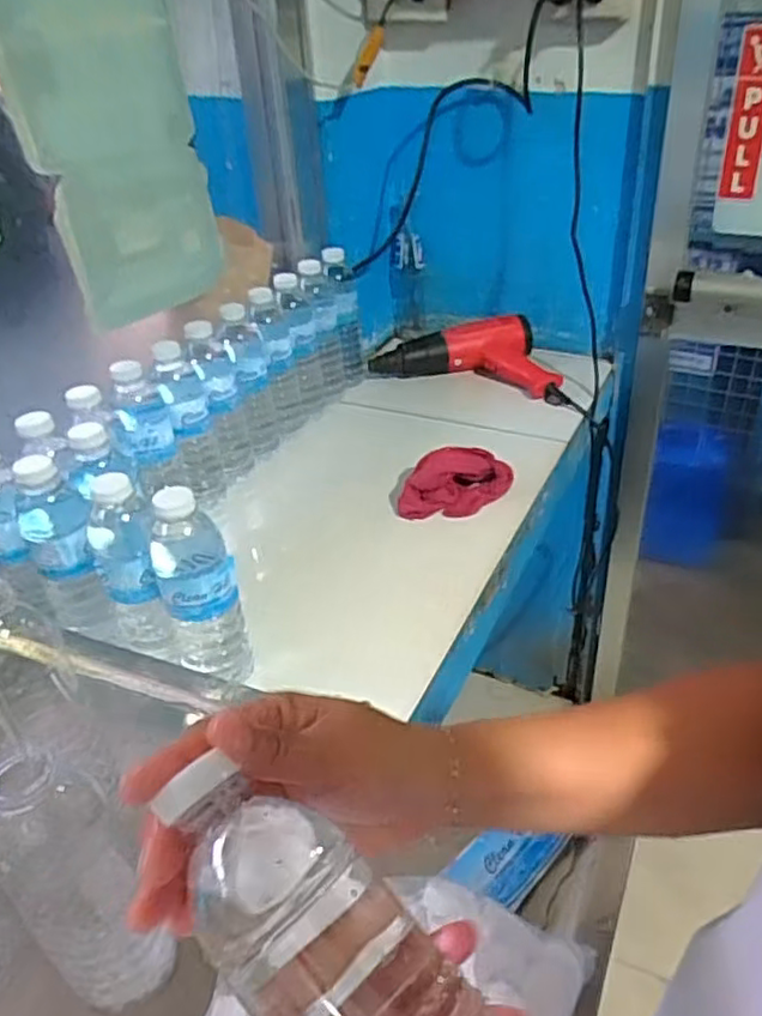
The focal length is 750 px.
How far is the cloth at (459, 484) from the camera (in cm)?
93.8
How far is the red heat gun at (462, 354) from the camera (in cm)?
118.1
